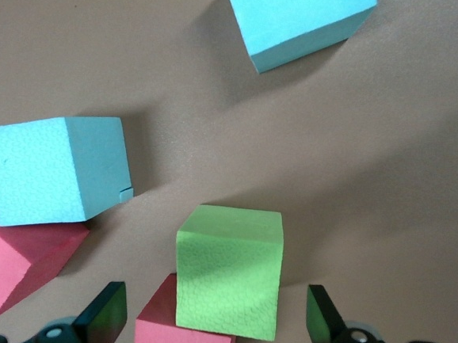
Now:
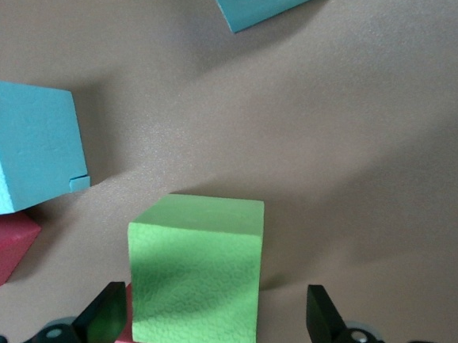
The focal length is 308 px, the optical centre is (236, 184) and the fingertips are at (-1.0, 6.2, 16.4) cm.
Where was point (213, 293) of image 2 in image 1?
[243, 288]
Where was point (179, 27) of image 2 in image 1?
[213, 67]
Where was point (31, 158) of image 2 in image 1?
[95, 176]
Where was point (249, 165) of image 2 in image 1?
[270, 181]
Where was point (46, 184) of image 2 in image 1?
[105, 197]
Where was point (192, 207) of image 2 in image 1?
[223, 217]
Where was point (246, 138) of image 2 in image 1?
[267, 159]
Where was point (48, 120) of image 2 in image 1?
[105, 143]
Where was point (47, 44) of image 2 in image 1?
[101, 78]
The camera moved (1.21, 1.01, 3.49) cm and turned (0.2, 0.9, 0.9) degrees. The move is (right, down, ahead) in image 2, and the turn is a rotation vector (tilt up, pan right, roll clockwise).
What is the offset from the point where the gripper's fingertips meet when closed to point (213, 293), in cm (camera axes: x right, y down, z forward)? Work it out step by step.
Same point in image 1: (243, 288)
Lens distortion: small
Corrected for the turn = (243, 288) rotated by (-0.2, -0.9, -0.9) degrees = (240, 289)
Shift in x = 240 − 213 = 27 px
Pixels from centre = 240 − 236 = 4 px
Depth = (focal length × move right − pixels from centre × move ahead) / shift = (308 × 1.21 − 4 × 3.49) / 27 = (372.68 − 13.96) / 27 = 358.72 / 27 = 13.3 cm
Right of the camera = (x − centre x) × depth / focal length = (213 − 236) × 13.3 / 308 = -1.0 cm
Down from the camera = (y − centre y) × depth / focal length = (293 − 184) × 13.3 / 308 = 4.7 cm
Offset = (right, down, depth) − fingertips = (-1.0, 4.7, 13.3) − (-1.0, 6.2, 16.4) = (0.0, -1.5, -3.1) cm
Would closing now pinch that exact spot? maybe
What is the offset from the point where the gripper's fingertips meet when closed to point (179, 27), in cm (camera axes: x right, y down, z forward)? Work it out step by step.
Same point in image 1: (213, 67)
Lens distortion: small
Corrected for the turn = (213, 67) rotated by (-0.2, -0.9, -0.9) degrees = (206, 68)
Shift in y = 68 − 27 = 41 px
Pixels from centre = 68 − 184 = -116 px
Depth = (focal length × move down − pixels from centre × move ahead) / shift = (308 × 1.01 − (-116) × 3.49) / 41 = (311.08 − (-404.84)) / 41 = 715.92 / 41 = 17.5 cm
Right of the camera = (x − centre x) × depth / focal length = (179 − 236) × 17.5 / 308 = -3.2 cm
Down from the camera = (y − centre y) × depth / focal length = (27 − 184) × 17.5 / 308 = -8.9 cm
Offset = (right, down, depth) − fingertips = (-3.2, -8.9, 17.5) − (-1.0, 6.2, 16.4) = (-2.2, -15.1, 1.1) cm
Would closing now pinch that exact spot? no
